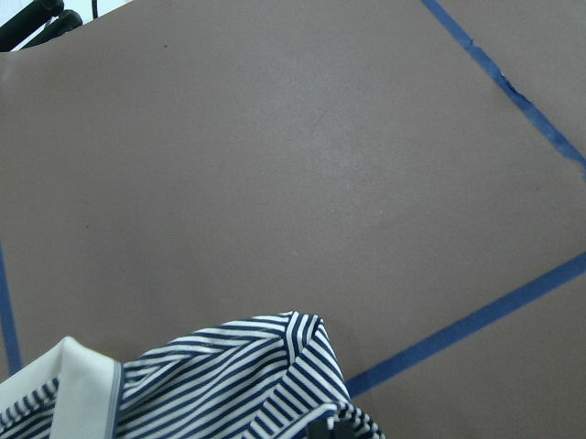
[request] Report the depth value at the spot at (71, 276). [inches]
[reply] 12.1 in.
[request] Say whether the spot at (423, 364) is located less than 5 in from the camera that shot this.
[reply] No.
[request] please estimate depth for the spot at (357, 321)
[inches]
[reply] 10.3 in.
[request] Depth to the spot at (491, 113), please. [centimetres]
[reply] 30.4 cm.
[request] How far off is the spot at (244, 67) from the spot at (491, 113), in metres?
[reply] 0.198 m.
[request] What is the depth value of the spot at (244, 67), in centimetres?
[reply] 35.9 cm.
